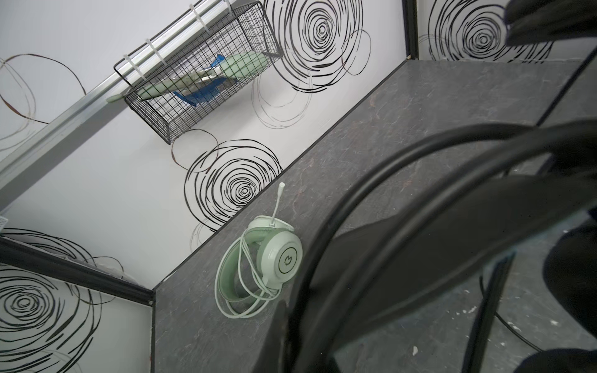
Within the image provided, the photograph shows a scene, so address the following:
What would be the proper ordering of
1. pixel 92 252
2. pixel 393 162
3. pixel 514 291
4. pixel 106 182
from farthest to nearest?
pixel 92 252 → pixel 106 182 → pixel 514 291 → pixel 393 162

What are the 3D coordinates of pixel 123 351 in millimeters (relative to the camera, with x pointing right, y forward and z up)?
(-429, 516, -376)

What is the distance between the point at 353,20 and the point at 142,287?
1.014 metres

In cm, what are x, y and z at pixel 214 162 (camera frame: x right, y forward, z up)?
(-24.4, 62.1, 7.6)

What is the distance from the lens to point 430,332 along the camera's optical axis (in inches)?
11.91

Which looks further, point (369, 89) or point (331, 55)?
point (369, 89)

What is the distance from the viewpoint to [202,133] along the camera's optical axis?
57.2 centimetres

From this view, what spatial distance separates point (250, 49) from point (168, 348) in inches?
27.44

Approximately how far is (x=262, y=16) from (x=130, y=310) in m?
0.823

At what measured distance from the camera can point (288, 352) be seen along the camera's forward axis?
0.220 feet

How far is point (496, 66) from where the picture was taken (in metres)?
0.537

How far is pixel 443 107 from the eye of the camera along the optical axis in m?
0.539

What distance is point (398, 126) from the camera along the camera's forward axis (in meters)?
0.572

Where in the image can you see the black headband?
[420,210]

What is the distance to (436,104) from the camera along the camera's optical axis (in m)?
0.554

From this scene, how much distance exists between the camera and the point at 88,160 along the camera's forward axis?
0.478 m

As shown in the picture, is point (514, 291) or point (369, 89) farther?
point (369, 89)

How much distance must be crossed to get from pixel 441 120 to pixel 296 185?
40.3 cm
